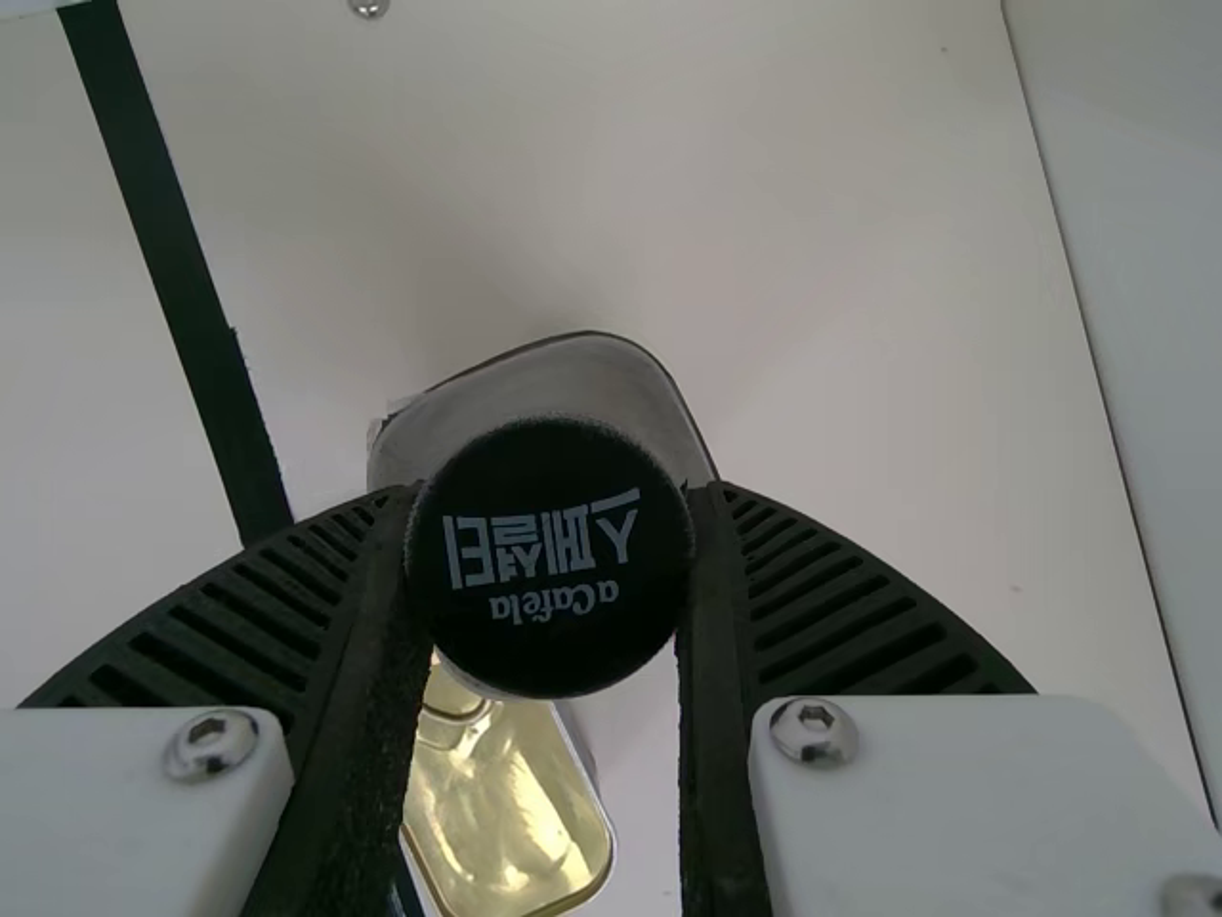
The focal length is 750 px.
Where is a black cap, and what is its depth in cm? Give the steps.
Location: (548, 535)
Endpoints: (405, 556), (690, 556)
Size in pixels = 690 - 405 = 285 px
Actual size ≈ 3.6 cm
Distance = focal length × actual size / size in pixels = 750 × 3.6 / 285 = 9.5 cm
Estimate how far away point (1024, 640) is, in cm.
28.9
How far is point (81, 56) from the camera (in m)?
0.25
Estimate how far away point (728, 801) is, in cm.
6.4
